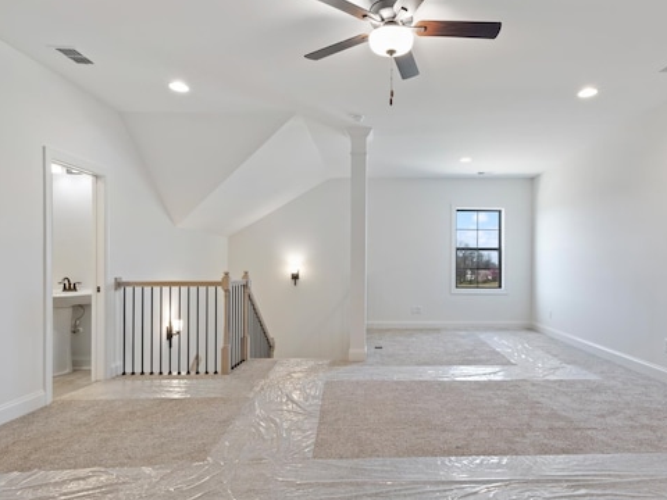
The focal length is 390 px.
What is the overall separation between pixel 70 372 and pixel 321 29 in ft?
14.8

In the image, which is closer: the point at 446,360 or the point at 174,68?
the point at 174,68

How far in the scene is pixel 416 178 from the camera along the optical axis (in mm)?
7096

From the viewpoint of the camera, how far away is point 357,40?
2453mm

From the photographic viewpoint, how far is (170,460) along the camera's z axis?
7.79ft

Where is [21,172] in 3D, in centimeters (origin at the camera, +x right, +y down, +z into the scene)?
(-240, -59, 334)

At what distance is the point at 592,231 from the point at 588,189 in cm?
58

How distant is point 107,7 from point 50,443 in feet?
9.30

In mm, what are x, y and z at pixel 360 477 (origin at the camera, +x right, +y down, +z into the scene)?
(157, 1246, 2065)

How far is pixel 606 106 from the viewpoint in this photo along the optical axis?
376 cm

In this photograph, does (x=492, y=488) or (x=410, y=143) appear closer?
(x=492, y=488)

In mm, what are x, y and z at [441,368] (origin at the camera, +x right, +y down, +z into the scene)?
(1227, 1339, 4197)

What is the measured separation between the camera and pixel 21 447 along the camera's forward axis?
2652 mm

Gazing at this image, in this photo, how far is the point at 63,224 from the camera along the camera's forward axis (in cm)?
498

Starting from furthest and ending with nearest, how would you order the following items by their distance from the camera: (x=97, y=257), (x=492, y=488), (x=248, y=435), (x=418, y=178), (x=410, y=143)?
(x=418, y=178)
(x=410, y=143)
(x=97, y=257)
(x=248, y=435)
(x=492, y=488)

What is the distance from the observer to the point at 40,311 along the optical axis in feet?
11.4

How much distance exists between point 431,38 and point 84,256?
4.55 meters

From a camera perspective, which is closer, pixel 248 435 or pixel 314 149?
pixel 248 435

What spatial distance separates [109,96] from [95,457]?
11.0 ft

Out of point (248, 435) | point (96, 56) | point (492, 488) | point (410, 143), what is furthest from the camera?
point (410, 143)

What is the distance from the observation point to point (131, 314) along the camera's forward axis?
4911mm

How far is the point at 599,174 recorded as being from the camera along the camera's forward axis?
4.69 meters

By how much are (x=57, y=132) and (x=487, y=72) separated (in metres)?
3.73
